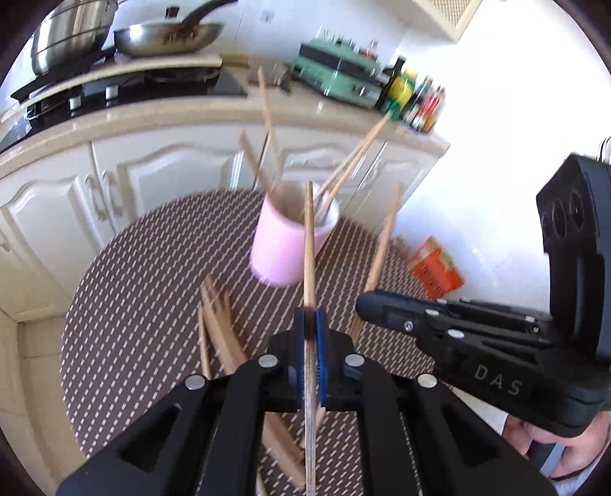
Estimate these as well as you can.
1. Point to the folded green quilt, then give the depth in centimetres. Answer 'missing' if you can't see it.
missing
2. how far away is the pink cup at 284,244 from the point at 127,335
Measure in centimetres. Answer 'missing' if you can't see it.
about 20.8 cm
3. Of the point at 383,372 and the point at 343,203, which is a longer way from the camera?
the point at 343,203
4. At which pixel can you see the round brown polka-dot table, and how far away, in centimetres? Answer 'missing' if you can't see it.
133,289, 22.3 cm
